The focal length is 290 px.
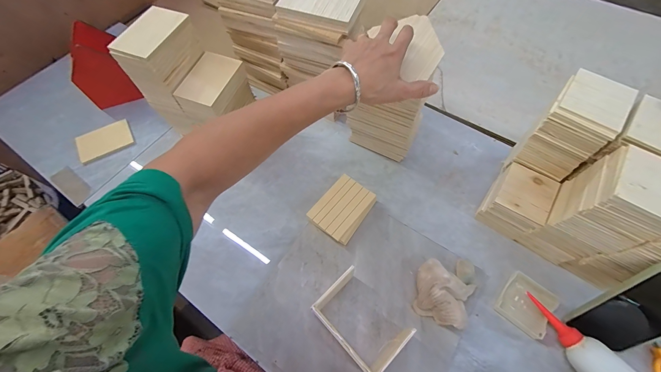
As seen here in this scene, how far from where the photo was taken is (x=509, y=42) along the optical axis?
2.436 ft

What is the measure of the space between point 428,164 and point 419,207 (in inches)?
3.88

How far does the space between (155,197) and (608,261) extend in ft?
1.84

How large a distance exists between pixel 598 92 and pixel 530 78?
32.7 cm

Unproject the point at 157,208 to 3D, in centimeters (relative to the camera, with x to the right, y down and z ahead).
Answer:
(-14.3, 1.9, 23.8)

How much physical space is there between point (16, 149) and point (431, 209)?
89.1 centimetres

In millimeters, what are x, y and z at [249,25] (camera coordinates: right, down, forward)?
(-145, -286, 514)

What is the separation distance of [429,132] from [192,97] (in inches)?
18.35

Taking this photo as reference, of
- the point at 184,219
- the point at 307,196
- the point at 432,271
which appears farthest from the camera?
the point at 307,196

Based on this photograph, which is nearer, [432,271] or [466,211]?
[432,271]

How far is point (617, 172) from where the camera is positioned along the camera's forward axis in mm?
337

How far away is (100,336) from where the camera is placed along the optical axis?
180 millimetres

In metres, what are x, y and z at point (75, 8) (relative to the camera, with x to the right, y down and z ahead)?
(-0.677, -0.469, 0.765)

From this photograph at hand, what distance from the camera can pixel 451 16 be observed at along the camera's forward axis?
795 mm

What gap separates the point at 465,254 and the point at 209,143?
0.45 metres

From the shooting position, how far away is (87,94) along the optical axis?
63.4 cm

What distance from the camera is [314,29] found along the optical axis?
0.45 m

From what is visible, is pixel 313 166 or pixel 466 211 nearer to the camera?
pixel 466 211

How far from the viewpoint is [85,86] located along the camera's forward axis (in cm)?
61.5

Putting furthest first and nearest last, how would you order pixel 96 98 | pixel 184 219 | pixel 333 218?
pixel 96 98
pixel 333 218
pixel 184 219

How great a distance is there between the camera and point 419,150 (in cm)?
60.4

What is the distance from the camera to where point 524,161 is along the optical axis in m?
0.46

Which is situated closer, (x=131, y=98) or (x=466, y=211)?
(x=466, y=211)
